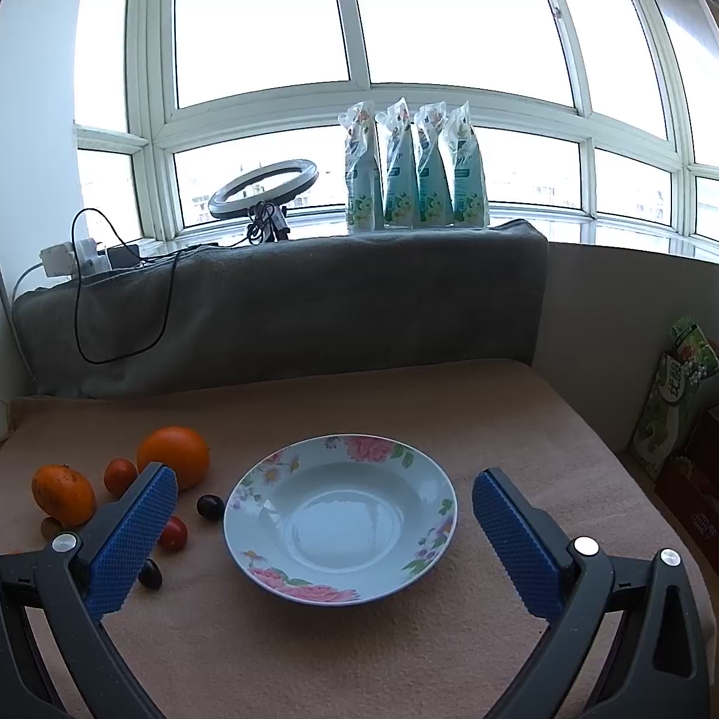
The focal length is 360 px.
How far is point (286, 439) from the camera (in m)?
0.39
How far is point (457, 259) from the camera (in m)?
0.41
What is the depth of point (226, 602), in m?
0.21
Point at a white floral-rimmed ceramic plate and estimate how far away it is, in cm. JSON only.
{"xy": [309, 586], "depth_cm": 20.3}
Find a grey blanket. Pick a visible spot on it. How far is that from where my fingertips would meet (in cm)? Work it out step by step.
Where the fingertips would meet: at (325, 465), depth ≈ 12.9 cm
Grey blanket: at (291, 307), depth ≈ 42.6 cm
Ahead = object depth - fingertip depth = 42.6 - 12.9 = 29.7 cm
Right of the fingertips ≈ -3.8 cm
Down from the fingertips ≈ -10.7 cm
Straight-line distance = √(ahead² + right² + down²) = √(29.7² + (-3.8)² + (-10.7)²) = 31.8 cm
